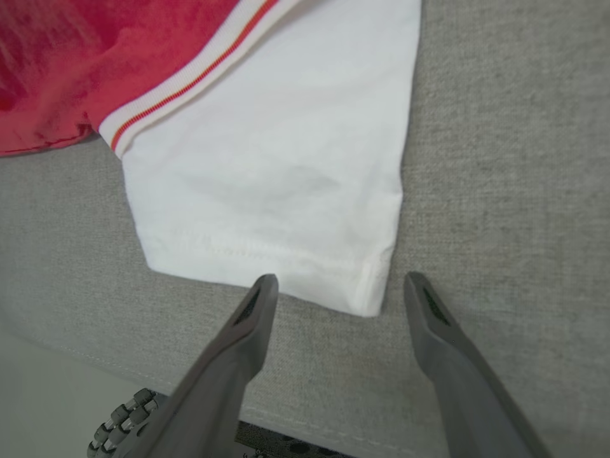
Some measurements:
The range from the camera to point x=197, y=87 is 0.139 m.
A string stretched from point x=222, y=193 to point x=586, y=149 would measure 0.122 m.
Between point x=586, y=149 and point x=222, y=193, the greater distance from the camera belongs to point x=222, y=193.
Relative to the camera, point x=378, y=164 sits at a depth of 0.102 m.
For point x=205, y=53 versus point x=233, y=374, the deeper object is point x=205, y=53.
